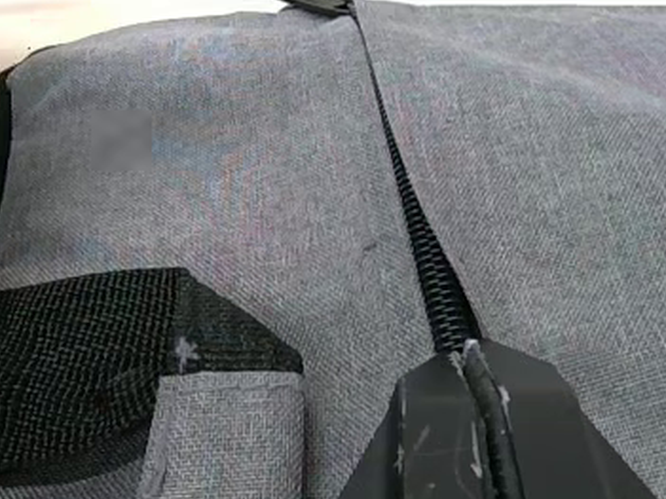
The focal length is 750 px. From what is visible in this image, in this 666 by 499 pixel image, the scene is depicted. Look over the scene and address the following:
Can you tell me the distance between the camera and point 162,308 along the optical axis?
0.105 m

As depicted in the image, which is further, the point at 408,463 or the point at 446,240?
the point at 446,240

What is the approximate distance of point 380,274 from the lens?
10.9 cm

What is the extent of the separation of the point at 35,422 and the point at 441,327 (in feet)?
0.177

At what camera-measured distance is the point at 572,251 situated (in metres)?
0.106

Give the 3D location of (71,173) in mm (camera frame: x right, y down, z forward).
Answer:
(-47, -13, 139)

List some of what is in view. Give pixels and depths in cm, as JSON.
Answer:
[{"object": "black strap handle", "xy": [93, 382], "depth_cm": 10.0}]

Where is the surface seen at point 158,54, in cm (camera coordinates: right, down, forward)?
(-3.5, -4.0, 16.0)

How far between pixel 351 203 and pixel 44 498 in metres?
0.061

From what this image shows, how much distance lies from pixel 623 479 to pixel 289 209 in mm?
74

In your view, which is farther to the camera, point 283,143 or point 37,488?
point 283,143

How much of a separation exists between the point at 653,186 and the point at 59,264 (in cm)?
9.4

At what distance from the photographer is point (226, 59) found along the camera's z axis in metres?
0.157

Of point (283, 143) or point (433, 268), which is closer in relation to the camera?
point (433, 268)

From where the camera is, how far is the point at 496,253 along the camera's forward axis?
0.108 m

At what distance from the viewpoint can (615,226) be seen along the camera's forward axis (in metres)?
0.108

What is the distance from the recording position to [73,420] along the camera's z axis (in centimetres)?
9.6

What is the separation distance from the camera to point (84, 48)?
167 millimetres
